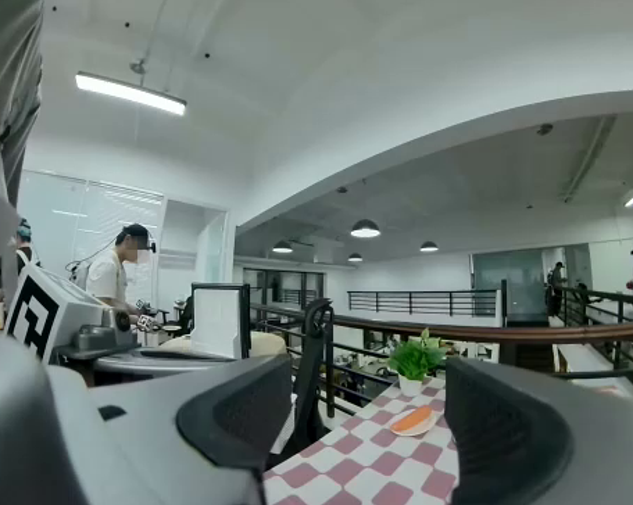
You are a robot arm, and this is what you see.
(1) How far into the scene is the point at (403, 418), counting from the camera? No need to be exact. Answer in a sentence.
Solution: The distance from the camera to the point at (403, 418) is 0.5m.
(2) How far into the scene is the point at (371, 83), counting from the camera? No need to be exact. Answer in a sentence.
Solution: The distance from the camera to the point at (371, 83) is 1.5m.
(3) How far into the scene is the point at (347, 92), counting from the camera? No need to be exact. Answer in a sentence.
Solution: The distance from the camera to the point at (347, 92) is 1.8m.
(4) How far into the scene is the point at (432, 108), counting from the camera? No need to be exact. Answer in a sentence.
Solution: The distance from the camera to the point at (432, 108) is 1.1m.
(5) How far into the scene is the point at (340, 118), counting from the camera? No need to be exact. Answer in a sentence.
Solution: The distance from the camera to the point at (340, 118) is 1.8m.
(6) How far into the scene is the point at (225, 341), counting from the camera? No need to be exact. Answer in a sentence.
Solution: The distance from the camera to the point at (225, 341) is 1.1m.
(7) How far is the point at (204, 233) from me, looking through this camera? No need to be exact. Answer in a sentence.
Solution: The distance between the lens and the point at (204, 233) is 3.7m.
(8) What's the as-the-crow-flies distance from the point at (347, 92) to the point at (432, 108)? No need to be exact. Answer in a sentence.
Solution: The straight-line distance between the point at (347, 92) and the point at (432, 108) is 1.0m.
